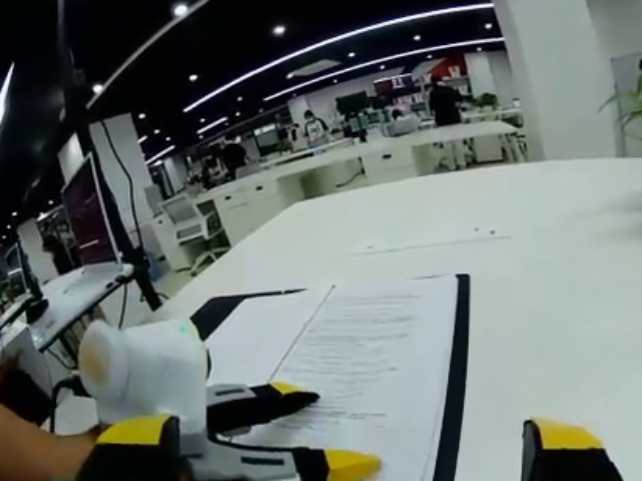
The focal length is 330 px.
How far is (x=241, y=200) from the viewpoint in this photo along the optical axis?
2889mm

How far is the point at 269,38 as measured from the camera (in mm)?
4376

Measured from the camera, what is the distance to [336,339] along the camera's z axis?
364 mm

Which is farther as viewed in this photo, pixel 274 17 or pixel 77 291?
pixel 274 17

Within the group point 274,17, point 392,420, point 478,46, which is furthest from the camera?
point 478,46

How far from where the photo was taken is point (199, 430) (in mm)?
144

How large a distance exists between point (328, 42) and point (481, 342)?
18.001 ft

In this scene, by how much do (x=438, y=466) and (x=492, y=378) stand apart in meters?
0.100

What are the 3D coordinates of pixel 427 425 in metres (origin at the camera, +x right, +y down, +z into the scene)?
(0.081, 0.140, 0.214)

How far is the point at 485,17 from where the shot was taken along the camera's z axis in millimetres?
4762

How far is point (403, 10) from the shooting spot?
13.364 feet

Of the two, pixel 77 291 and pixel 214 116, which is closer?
pixel 77 291

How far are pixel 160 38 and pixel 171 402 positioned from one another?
400.6cm

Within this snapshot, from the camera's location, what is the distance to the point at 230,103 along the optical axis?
5823 millimetres

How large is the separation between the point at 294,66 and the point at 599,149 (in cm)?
524.5

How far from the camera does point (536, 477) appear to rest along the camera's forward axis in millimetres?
82

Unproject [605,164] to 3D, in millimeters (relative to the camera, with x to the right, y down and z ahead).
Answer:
(861, -273, 719)

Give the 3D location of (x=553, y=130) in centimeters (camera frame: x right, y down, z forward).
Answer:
(180.0, -94.6, 204.0)

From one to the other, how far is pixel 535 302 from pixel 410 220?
15.91 inches

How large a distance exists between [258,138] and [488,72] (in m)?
4.690

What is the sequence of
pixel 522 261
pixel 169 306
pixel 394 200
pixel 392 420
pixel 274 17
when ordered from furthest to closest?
pixel 274 17 > pixel 394 200 > pixel 169 306 > pixel 522 261 > pixel 392 420

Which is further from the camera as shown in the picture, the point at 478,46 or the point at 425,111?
the point at 478,46

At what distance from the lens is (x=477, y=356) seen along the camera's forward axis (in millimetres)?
276
